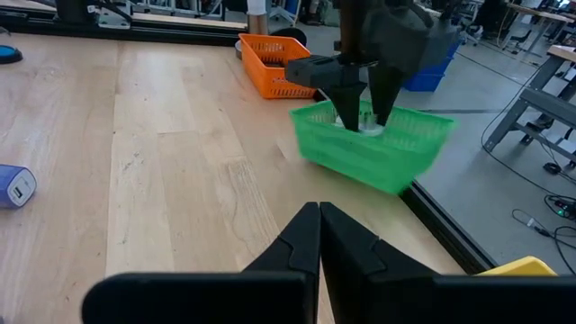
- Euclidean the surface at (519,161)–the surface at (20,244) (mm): 2858
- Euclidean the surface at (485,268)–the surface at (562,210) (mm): 2239
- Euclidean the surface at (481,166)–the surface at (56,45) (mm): 2401
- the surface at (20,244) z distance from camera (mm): 216
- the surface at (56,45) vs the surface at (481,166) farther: surface at (481,166)
